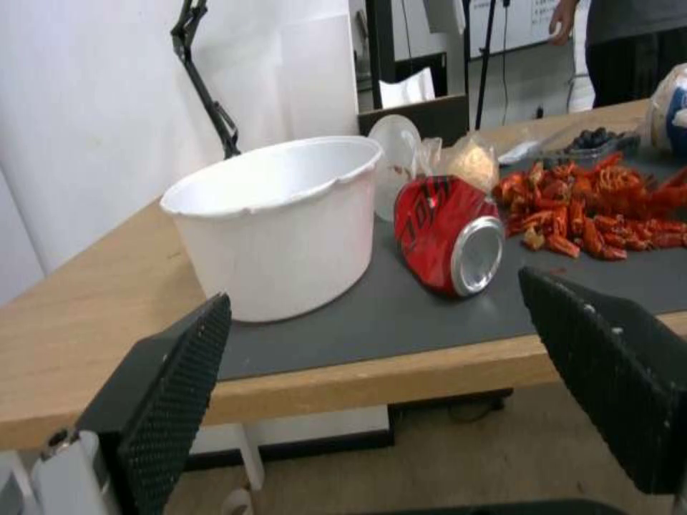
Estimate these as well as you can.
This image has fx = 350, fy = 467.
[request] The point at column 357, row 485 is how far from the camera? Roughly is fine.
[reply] About 1.04 meters.
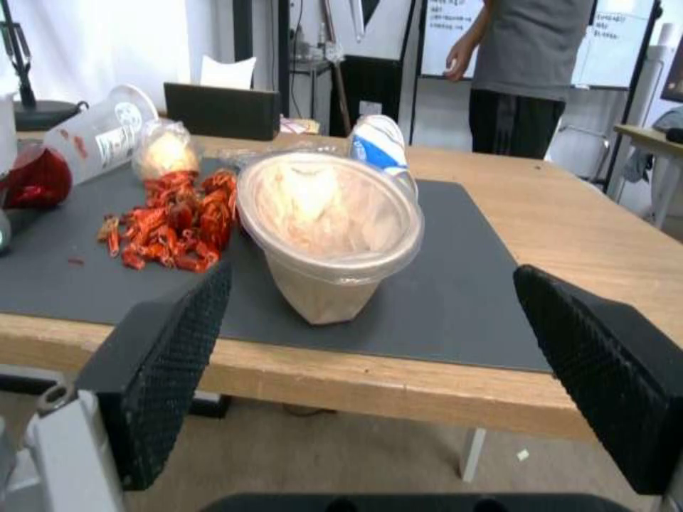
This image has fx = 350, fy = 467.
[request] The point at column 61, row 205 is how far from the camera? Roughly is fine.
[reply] About 0.40 meters.
